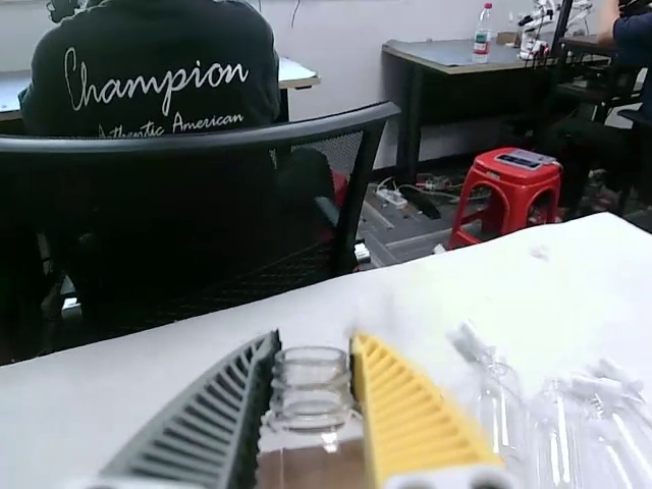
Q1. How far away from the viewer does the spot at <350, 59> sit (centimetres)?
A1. 200.4 centimetres

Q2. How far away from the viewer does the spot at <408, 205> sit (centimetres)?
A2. 206.7 centimetres

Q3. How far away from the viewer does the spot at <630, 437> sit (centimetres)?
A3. 36.0 centimetres

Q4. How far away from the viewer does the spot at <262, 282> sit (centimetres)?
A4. 64.7 centimetres

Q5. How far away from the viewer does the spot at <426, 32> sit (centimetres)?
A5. 202.8 centimetres

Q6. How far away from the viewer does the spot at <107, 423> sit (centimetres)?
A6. 41.2 centimetres

